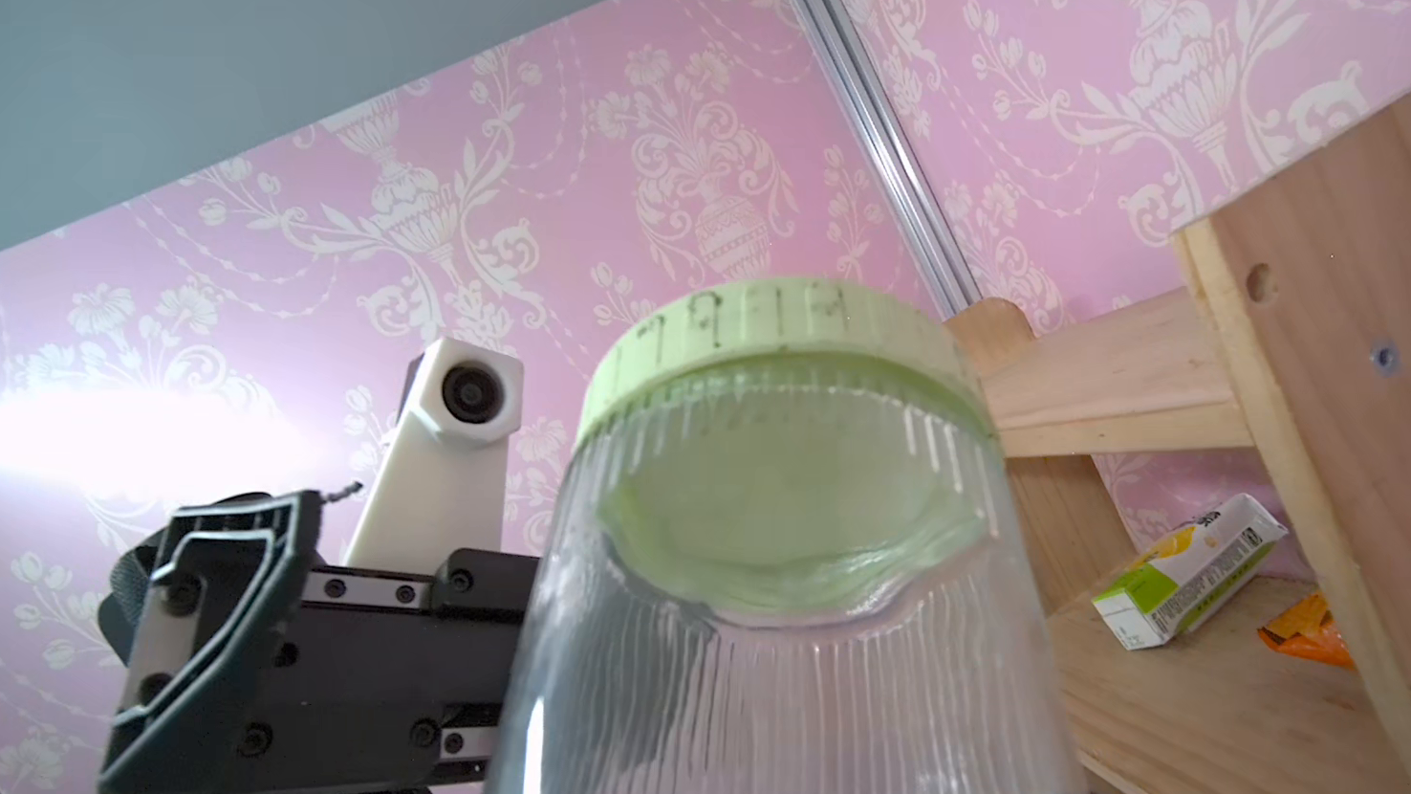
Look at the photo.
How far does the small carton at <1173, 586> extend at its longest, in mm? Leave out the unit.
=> 146
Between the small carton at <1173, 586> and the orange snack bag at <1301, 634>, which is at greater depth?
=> small carton
